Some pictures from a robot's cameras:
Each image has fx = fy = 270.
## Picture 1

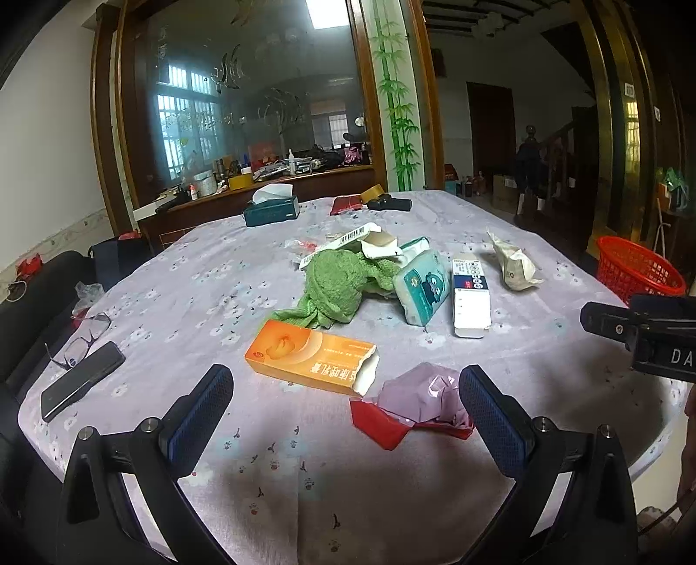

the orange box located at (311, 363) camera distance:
19.7 cm
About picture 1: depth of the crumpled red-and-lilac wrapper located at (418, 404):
13.9 cm
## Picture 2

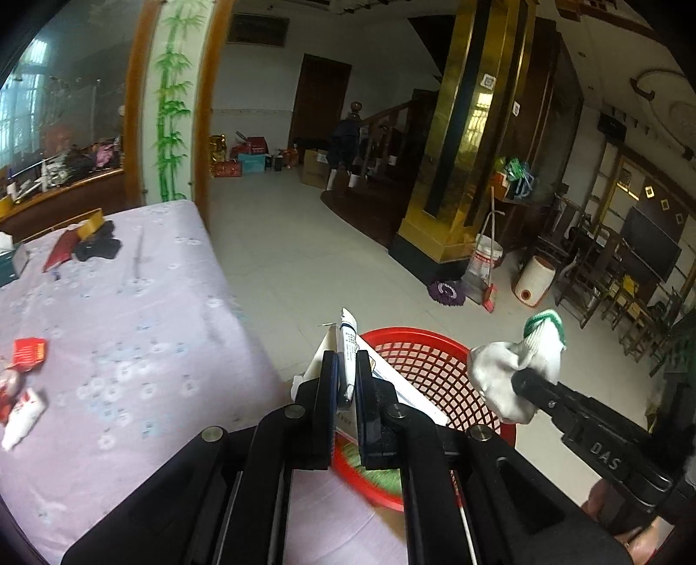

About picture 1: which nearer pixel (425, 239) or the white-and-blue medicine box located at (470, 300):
the white-and-blue medicine box located at (470, 300)
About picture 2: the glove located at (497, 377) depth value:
15.8 cm
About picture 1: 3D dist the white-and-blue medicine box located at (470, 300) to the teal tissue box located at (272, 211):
59.1 cm
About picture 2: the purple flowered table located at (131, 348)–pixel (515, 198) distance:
250.4 cm
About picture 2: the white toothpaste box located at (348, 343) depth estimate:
11.9 cm
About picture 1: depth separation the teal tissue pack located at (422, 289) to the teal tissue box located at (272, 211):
43.3 cm
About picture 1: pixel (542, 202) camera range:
245.5 cm
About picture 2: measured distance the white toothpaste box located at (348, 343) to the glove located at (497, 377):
11.8 cm
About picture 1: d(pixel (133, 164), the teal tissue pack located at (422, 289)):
154.5 cm
